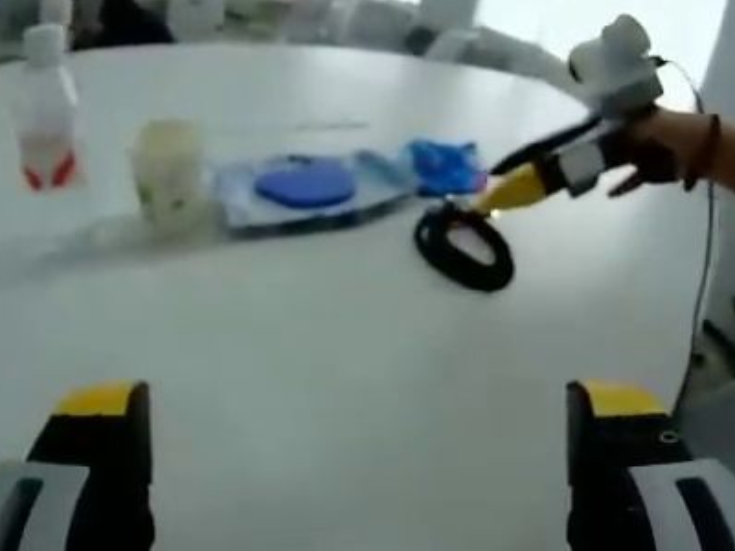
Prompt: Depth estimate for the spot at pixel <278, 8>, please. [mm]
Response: 2470

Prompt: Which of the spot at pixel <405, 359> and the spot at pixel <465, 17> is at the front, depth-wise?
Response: spot at pixel <405, 359>

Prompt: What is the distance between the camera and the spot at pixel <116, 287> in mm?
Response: 243

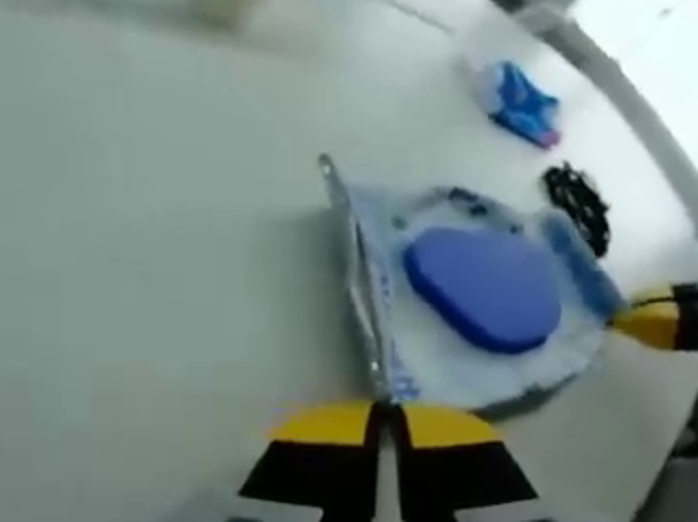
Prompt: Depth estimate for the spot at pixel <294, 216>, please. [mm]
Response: 170

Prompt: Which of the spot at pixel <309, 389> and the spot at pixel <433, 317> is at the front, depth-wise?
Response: spot at pixel <309, 389>

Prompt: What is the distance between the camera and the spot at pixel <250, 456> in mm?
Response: 111

